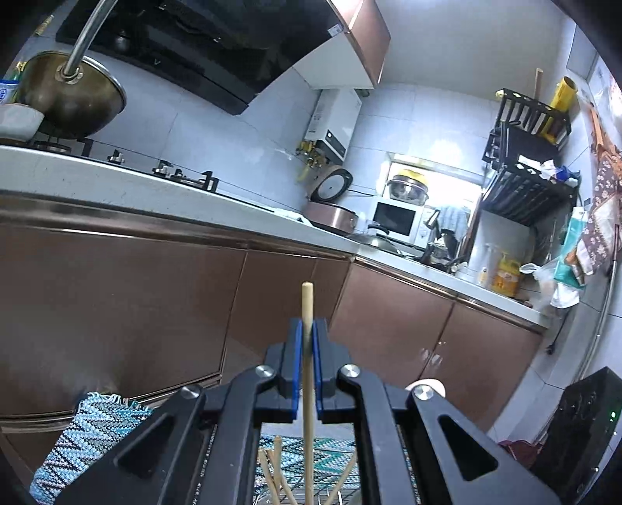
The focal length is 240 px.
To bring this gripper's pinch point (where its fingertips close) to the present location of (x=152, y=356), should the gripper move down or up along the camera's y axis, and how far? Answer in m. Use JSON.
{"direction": "down", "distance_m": 0.128}

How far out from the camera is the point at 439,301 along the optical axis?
79.6 cm

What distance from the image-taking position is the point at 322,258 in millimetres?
742

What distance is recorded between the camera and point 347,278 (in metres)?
0.987

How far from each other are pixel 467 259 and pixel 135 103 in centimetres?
173.9

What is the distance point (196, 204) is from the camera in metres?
0.315

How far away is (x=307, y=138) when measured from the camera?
1272 mm

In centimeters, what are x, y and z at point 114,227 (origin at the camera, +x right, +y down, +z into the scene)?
(-24.1, -4.3, 22.3)

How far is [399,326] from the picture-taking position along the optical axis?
87.0 centimetres

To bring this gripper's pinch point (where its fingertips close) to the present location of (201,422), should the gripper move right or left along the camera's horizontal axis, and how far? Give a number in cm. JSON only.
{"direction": "left", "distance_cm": 3.3}

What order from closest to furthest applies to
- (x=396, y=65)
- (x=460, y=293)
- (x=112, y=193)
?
(x=112, y=193) → (x=460, y=293) → (x=396, y=65)

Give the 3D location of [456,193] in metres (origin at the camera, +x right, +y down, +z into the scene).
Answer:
(0.976, -0.448, 1.303)

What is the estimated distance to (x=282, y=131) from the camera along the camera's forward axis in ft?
3.805

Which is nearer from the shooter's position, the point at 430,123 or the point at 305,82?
the point at 305,82

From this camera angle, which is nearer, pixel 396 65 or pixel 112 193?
pixel 112 193

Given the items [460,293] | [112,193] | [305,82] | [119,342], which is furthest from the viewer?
[305,82]

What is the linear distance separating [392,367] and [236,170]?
3.619 ft

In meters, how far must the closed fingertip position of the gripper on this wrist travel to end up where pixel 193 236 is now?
0.283

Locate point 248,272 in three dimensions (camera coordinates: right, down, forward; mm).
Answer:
(-122, 21, 478)

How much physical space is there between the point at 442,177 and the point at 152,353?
67.71 inches

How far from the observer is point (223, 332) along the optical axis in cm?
47.0

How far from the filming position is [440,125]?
128.5cm

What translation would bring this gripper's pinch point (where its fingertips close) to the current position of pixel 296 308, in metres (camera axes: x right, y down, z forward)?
(-0.033, 0.107, 0.586)

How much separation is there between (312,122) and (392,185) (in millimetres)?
645

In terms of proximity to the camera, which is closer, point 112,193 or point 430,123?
point 112,193

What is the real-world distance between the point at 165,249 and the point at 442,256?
52.54 inches

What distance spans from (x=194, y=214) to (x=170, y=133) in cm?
64.8
